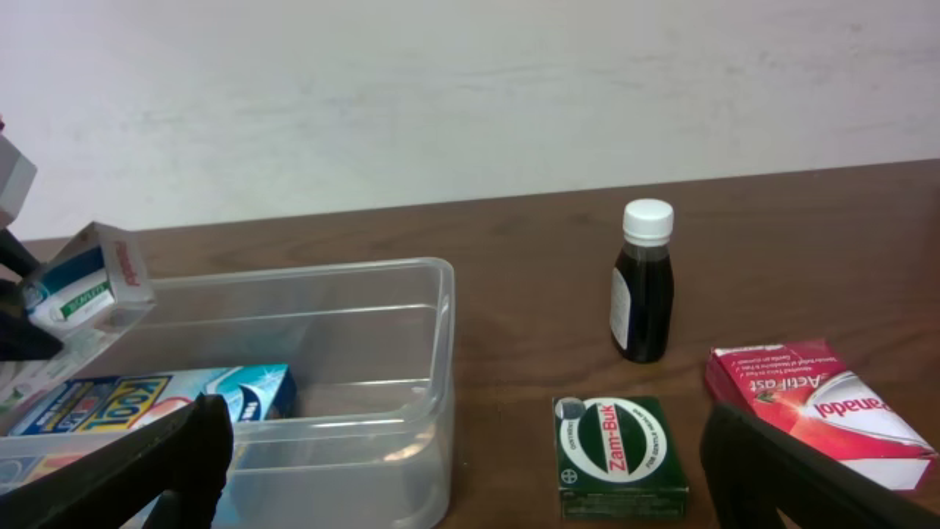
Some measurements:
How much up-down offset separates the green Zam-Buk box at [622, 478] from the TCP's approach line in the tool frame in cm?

down 12.6

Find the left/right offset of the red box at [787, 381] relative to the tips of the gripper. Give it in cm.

right 18.1

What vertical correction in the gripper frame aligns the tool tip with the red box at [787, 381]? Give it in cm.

down 10.1

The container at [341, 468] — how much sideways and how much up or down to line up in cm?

left 5.4, down 9.4

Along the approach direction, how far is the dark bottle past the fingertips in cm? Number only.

20.4

